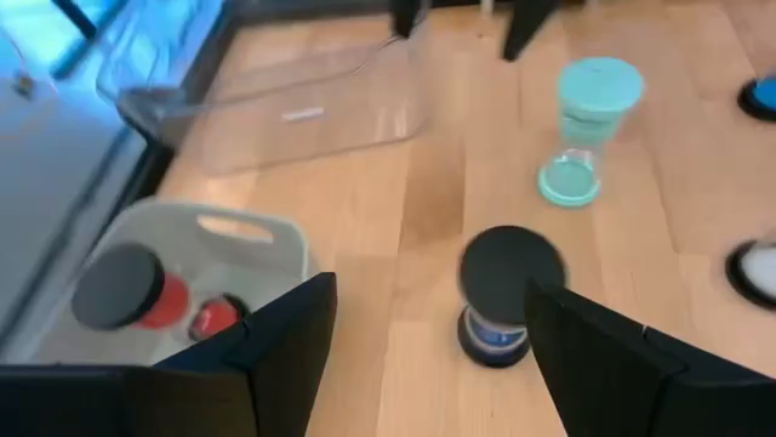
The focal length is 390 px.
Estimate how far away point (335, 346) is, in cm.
26.9
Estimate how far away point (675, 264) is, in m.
0.256
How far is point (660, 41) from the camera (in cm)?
35.9
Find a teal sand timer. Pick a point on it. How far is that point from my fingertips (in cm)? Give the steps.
Where the fingertips would meet: at (427, 291), depth ≈ 11.0 cm
Teal sand timer: at (602, 83), depth ≈ 22.0 cm
Forward = object depth − fingertip depth = 22.0 − 11.0 = 11.0 cm
Right of the fingertips ≈ 10.9 cm
Down from the fingertips ≈ -9.8 cm
Distance = √(forward² + right² + down²) = √(11.0² + 10.9² + (-9.8)²) = 18.3 cm
